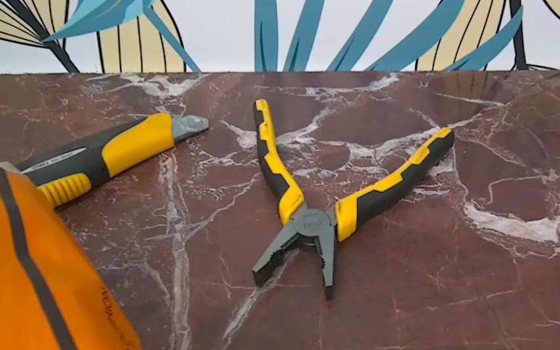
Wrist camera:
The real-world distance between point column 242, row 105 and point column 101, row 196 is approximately 128 mm.
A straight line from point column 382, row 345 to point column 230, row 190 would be 144 mm long.
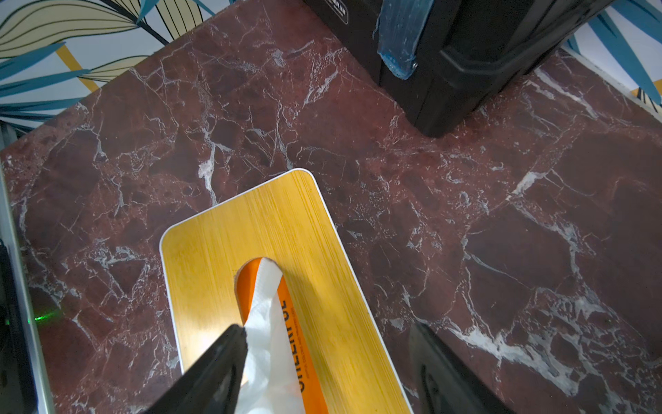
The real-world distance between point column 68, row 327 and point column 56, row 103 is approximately 358 mm.
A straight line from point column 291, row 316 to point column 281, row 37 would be 360 mm long.
